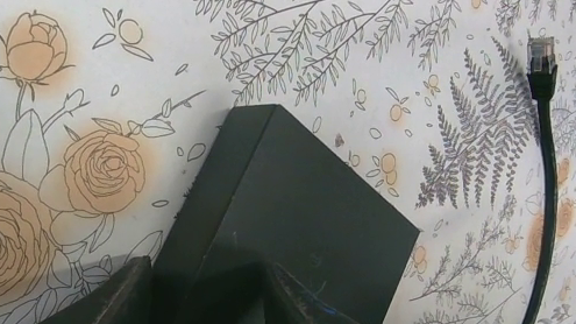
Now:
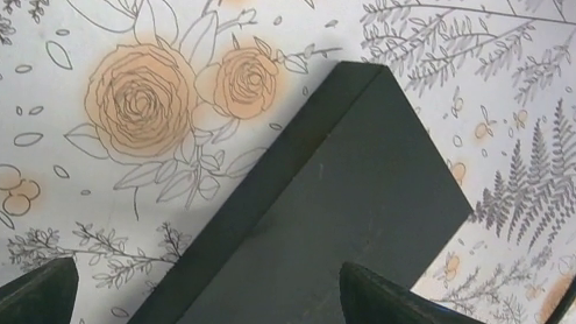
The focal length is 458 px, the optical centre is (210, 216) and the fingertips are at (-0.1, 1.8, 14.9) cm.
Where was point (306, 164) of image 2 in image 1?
[215, 238]
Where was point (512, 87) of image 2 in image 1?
[411, 57]
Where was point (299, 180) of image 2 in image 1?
[212, 255]
